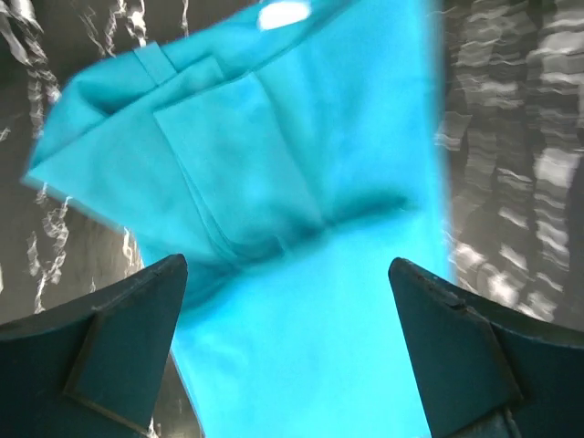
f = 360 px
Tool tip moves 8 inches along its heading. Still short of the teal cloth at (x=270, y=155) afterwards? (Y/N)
N.

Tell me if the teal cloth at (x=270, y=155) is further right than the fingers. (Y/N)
N.

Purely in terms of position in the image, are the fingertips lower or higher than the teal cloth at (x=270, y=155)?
Lower.

